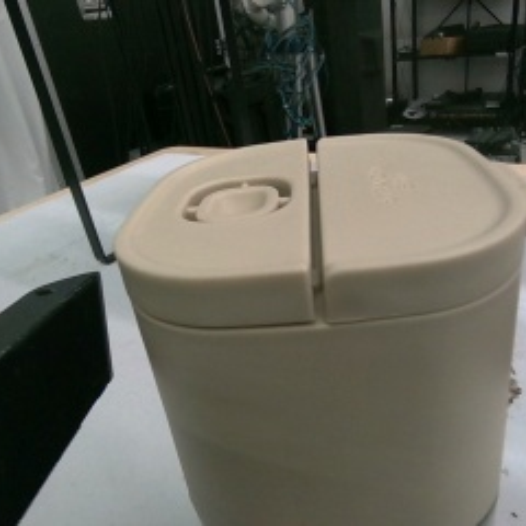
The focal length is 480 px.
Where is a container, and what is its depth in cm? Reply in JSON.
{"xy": [296, 334], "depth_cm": 5.8}
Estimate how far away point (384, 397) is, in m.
0.063
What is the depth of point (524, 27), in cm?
261.2
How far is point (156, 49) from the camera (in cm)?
202.0
